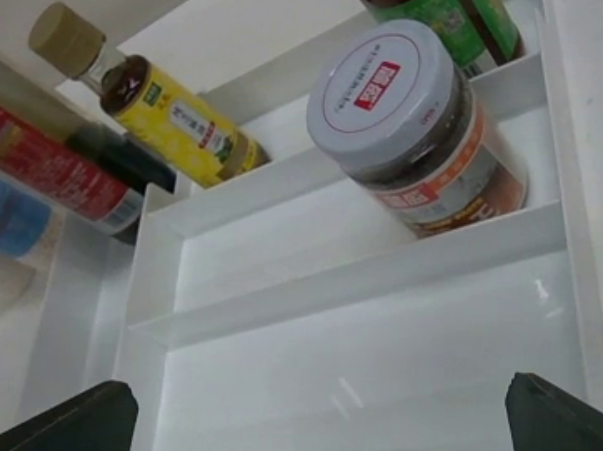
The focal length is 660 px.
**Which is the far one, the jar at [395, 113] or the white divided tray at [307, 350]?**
white divided tray

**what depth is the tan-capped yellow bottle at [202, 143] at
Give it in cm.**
37.7

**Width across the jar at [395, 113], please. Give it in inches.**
2.2

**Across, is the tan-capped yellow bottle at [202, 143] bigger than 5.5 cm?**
No.

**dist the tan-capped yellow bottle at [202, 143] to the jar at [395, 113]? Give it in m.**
0.173

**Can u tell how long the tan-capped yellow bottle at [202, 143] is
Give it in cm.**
13.3

